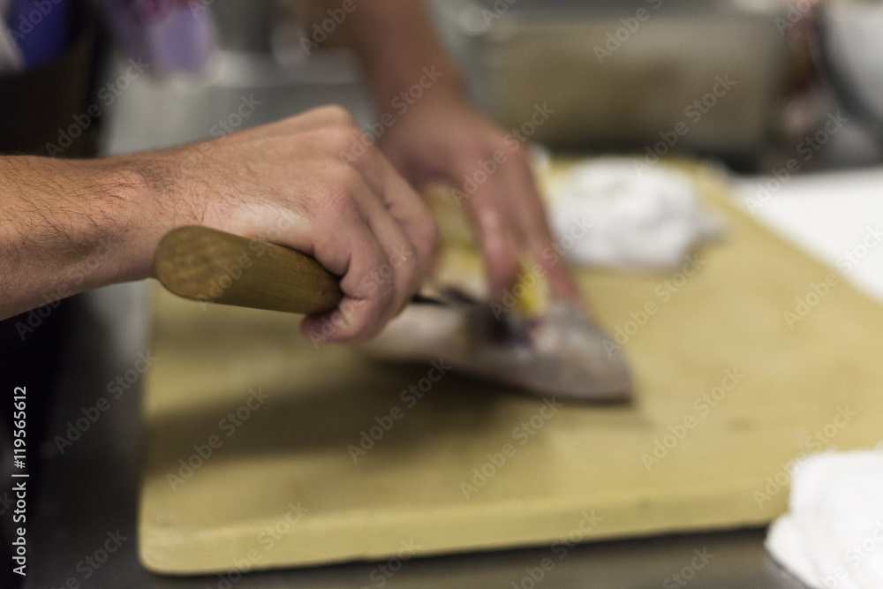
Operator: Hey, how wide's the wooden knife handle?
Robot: About 0.031m.
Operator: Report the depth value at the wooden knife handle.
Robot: About 0.513m.
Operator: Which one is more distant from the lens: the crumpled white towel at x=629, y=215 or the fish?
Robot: The crumpled white towel.
